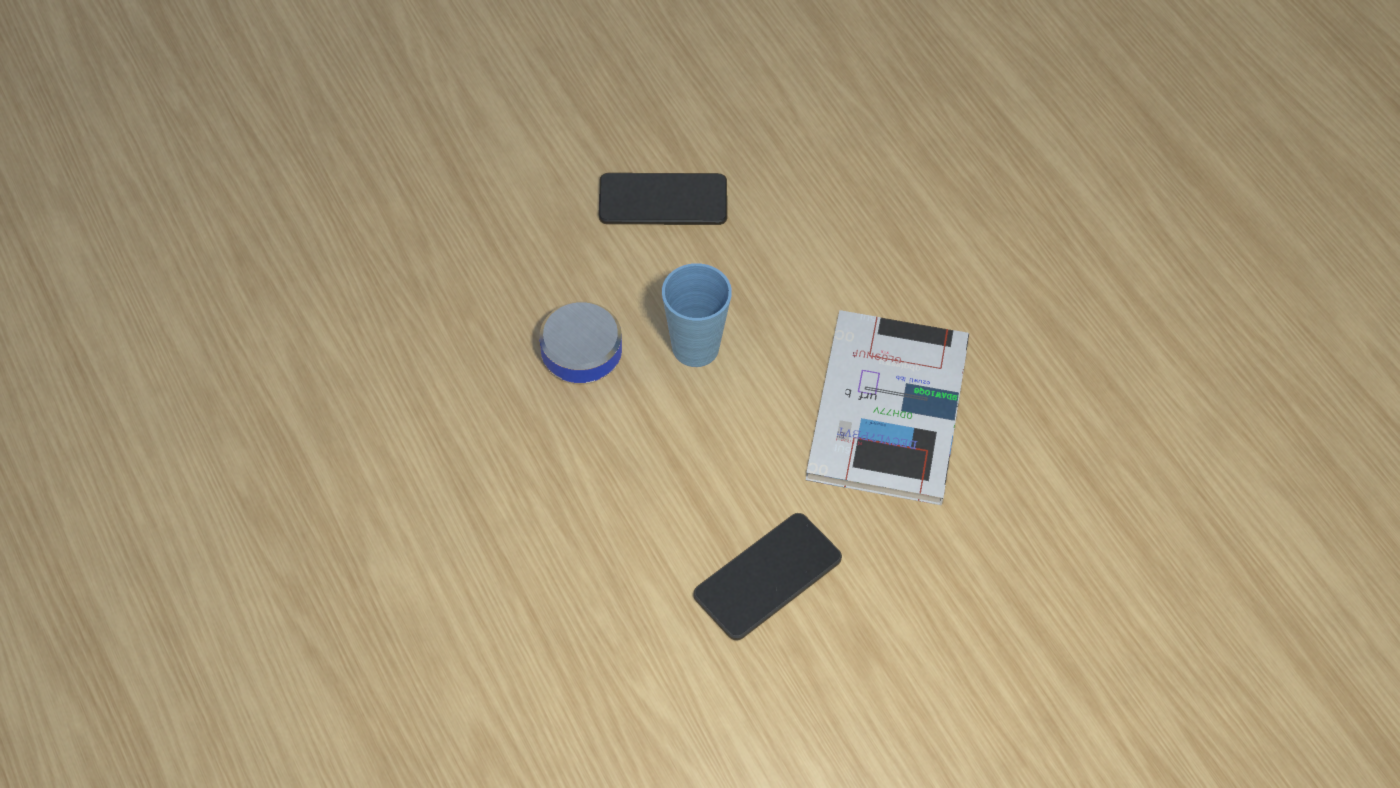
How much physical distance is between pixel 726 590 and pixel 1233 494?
524 mm

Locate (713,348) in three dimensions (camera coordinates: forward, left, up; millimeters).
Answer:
(1971, -14, 47)

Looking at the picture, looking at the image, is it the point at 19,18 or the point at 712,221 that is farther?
the point at 19,18

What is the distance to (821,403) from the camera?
6.410 feet

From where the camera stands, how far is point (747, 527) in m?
1.895

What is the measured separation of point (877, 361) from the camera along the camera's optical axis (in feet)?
6.502

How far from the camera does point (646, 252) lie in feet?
6.799

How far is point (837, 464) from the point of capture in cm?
191.6

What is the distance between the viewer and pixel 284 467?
1924mm

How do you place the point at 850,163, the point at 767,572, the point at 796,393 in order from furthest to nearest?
the point at 850,163 > the point at 796,393 > the point at 767,572

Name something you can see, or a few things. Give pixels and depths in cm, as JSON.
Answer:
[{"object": "phone", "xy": [767, 576], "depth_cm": 185.7}, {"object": "cup", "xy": [696, 301], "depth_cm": 198.1}]

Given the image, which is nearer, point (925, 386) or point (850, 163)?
point (925, 386)

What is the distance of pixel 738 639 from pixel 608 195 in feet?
1.799

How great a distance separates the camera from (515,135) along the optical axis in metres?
2.157

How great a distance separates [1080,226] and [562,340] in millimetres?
589

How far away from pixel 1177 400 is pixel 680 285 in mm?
529

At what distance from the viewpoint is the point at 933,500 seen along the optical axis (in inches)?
75.17

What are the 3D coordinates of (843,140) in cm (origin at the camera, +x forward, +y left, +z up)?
(215.9, -16.2, 28.6)
